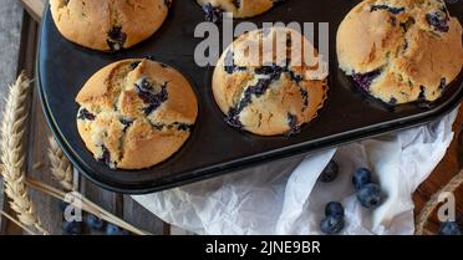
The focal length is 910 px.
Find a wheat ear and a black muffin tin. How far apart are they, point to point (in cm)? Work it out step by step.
Wheat ear: pixel (16, 153), depth ≈ 55.6 cm
Black muffin tin: pixel (179, 51), depth ≈ 56.8 cm
Difference across the image ≈ 11.7 cm
Depth difference = 56.8 − 55.6 = 1.2 cm
Straight-line distance = √(difference across the image² + depth difference²) = √(11.7² + 1.2²) = 11.8 cm
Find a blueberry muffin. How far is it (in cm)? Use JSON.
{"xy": [401, 46], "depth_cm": 55.0}
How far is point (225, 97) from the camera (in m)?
0.547
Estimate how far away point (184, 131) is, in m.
0.542
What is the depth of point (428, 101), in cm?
55.6
